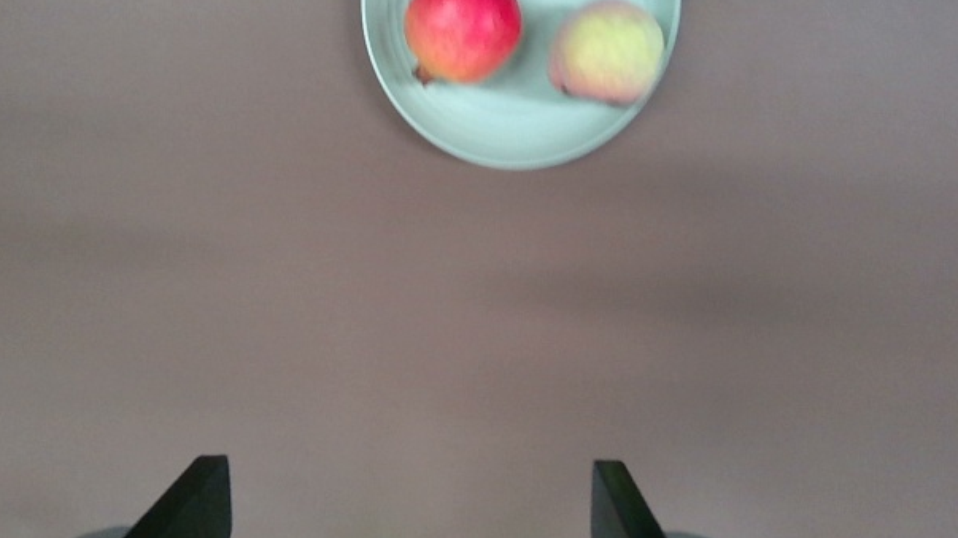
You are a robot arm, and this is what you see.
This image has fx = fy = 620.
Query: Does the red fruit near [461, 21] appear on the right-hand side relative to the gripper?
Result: Yes.
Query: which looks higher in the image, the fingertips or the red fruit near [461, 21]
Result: The red fruit near [461, 21].
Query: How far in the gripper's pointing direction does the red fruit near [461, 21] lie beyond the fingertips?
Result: 248 mm.
